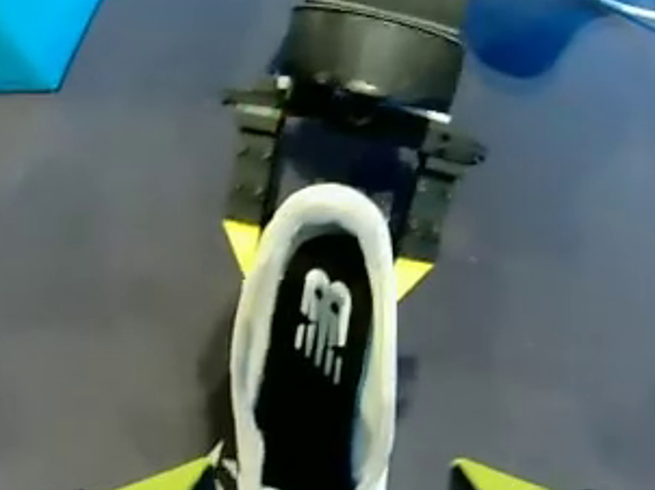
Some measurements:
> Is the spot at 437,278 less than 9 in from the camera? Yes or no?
no
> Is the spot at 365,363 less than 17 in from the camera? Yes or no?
yes
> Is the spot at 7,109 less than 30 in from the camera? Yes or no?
yes
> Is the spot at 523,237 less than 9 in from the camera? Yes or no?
no
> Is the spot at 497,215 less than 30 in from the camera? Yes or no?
yes
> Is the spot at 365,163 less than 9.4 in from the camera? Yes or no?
no
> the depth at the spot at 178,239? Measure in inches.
11.5 in
